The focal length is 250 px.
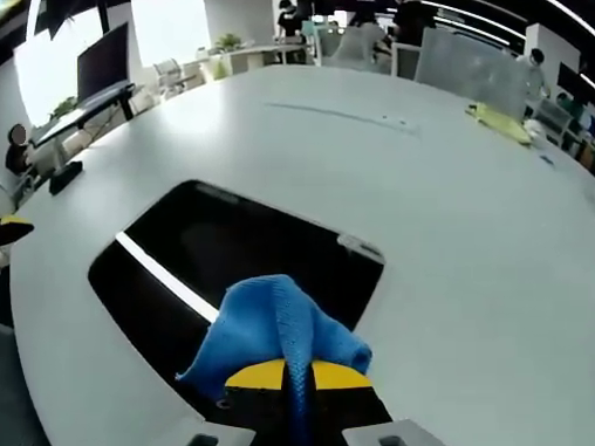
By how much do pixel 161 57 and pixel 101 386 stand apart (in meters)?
4.976

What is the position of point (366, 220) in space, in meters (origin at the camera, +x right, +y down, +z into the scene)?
(0.059, -0.003, 0.209)

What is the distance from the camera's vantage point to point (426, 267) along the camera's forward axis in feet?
0.559

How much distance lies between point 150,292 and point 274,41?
5.335 meters

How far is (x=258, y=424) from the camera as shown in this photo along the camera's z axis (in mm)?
56

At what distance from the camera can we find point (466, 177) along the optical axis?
0.873 feet

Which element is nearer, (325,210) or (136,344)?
(136,344)

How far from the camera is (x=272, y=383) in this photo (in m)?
0.079

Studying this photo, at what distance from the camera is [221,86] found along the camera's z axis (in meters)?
0.710

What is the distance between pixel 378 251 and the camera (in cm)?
17.7

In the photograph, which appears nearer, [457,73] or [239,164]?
[239,164]

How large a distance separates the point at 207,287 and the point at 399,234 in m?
0.157

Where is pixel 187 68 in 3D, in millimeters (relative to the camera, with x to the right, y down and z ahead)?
(-1892, -2847, 3495)

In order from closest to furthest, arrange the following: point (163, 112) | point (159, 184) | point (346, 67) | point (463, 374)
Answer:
1. point (463, 374)
2. point (159, 184)
3. point (163, 112)
4. point (346, 67)

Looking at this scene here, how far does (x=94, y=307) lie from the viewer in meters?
0.150

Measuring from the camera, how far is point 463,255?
0.177 meters

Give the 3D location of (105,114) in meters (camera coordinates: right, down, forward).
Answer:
(-0.856, -0.534, 0.798)

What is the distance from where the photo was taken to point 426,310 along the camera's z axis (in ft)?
0.475

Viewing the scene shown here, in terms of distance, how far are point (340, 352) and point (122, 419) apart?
0.486 feet

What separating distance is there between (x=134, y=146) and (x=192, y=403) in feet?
1.552

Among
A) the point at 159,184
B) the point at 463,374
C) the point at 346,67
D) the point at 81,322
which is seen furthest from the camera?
the point at 346,67

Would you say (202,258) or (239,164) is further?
(239,164)

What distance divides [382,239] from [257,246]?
0.329ft
